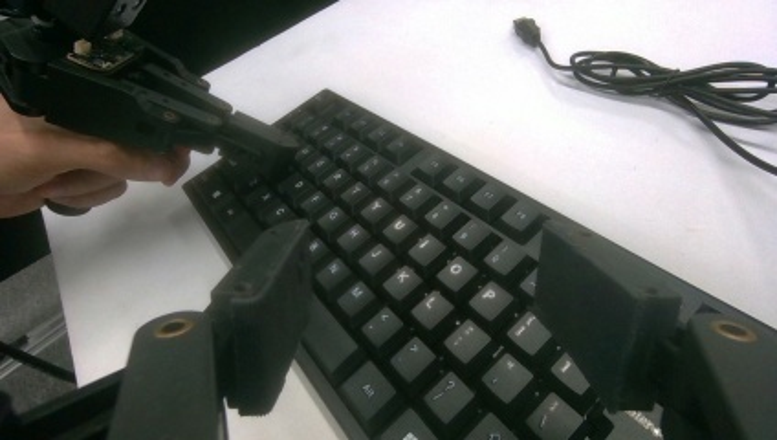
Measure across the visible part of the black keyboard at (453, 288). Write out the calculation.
Real size ~ 12.9 cm
Edges: (312, 383), (562, 216)
Apparent size = sqrt((562 - 312)**2 + (383 - 216)**2) = 301 px
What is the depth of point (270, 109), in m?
0.344
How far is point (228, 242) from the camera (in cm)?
22.5
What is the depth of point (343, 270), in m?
0.185
